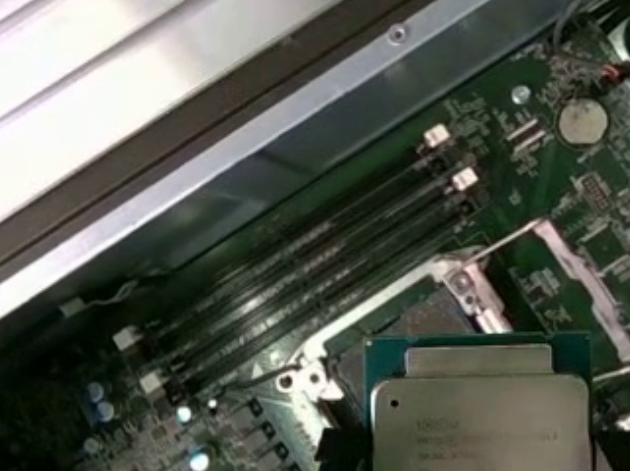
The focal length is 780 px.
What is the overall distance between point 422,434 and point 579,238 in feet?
0.606

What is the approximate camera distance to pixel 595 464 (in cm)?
14.6

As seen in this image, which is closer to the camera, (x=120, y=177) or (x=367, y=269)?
(x=120, y=177)

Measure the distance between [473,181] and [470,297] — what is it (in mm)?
48

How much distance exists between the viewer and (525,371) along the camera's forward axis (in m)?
0.153

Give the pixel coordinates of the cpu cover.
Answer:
(572,271)

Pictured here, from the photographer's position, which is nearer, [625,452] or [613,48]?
[625,452]

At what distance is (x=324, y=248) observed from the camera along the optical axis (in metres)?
0.327

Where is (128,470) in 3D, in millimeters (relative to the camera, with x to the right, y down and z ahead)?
(-75, 95, 344)

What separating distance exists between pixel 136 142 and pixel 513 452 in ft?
0.349

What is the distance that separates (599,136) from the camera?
30.3 cm

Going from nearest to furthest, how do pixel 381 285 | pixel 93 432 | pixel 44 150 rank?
pixel 381 285
pixel 93 432
pixel 44 150

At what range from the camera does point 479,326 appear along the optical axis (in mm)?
312

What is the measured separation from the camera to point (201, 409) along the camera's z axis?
33.8 cm

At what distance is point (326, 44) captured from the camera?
177mm

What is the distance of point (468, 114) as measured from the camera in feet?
1.041

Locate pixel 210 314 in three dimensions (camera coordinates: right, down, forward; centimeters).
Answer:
(-4.2, 3.2, 33.6)

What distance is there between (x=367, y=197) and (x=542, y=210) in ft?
0.238
